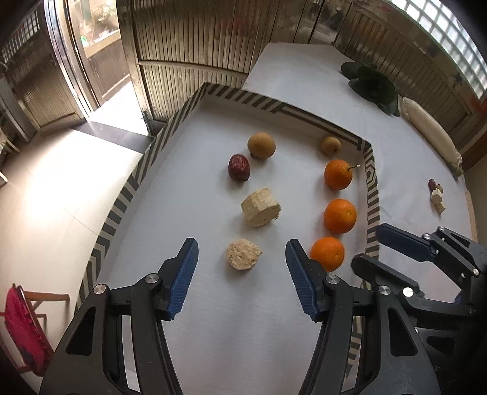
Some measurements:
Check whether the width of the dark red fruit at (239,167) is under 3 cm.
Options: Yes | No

Yes

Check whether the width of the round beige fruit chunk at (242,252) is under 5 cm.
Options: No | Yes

Yes

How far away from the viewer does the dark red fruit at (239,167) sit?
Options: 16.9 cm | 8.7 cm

16.9 cm

